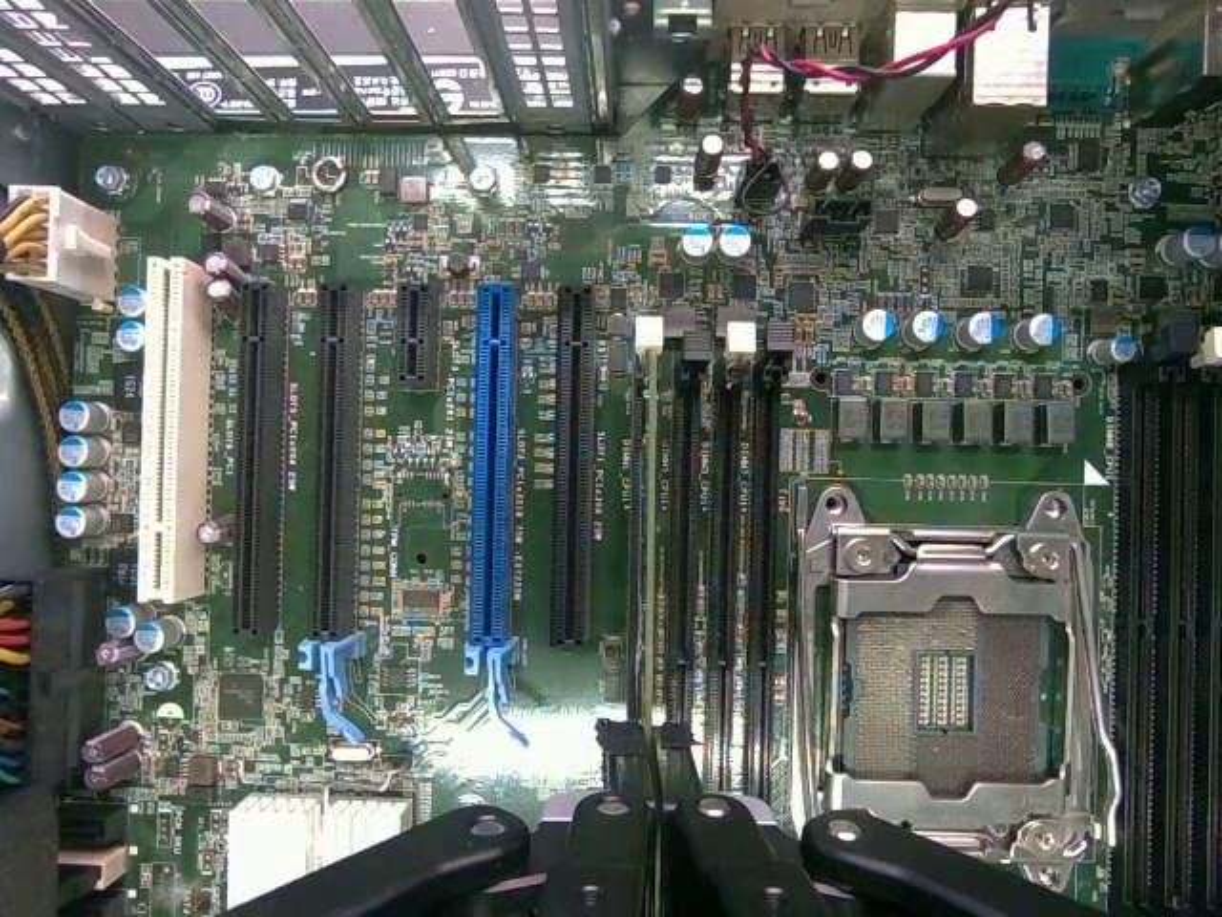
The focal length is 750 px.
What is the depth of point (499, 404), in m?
0.189
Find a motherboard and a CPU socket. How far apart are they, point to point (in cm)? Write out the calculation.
Motherboard: at (545, 444), depth ≈ 19.5 cm
CPU socket: at (951, 711), depth ≈ 18.9 cm
Gap in the image plane ≈ 12.4 cm
Depth gap = 19.5 - 18.9 = 0.6 cm
Distance = √(gap in the image plane² + depth gap²) = √(12.4² + 0.6²) = 12.4 cm
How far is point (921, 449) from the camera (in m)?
0.193
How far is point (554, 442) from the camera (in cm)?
19.4
